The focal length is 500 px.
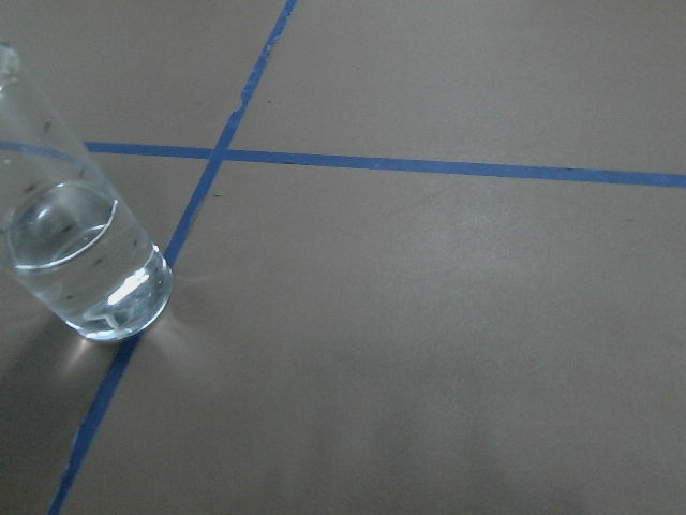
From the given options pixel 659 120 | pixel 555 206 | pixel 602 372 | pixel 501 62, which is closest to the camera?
pixel 602 372

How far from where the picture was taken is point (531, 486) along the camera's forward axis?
0.684 feet

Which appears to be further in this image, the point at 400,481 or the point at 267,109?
the point at 267,109

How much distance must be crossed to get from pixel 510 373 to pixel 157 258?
19.2cm

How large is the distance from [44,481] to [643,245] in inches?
12.78

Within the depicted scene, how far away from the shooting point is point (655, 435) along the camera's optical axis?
215 mm

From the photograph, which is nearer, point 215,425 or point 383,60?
point 215,425

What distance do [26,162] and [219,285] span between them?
11.7 cm

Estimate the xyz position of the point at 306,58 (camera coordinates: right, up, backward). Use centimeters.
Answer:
(-3.1, 15.9, -40.0)

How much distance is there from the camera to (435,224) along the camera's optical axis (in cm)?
29.1

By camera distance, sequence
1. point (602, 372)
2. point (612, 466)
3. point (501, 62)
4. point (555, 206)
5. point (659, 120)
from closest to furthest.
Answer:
point (612, 466), point (602, 372), point (555, 206), point (659, 120), point (501, 62)

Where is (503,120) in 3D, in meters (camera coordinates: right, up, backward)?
(0.107, 0.091, -0.335)

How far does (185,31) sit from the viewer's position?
44.4cm

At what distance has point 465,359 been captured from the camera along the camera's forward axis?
24.3cm

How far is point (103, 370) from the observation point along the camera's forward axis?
0.259 m

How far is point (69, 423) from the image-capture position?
0.245 meters

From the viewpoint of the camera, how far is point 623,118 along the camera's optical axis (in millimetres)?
324

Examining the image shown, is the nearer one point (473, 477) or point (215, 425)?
point (473, 477)

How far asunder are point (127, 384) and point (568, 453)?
21.3cm

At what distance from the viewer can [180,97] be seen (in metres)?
0.388

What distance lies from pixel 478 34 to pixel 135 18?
12.44 inches

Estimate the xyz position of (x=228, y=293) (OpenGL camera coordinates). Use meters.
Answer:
(-0.065, -0.021, -0.279)

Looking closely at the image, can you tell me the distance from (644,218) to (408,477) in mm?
194
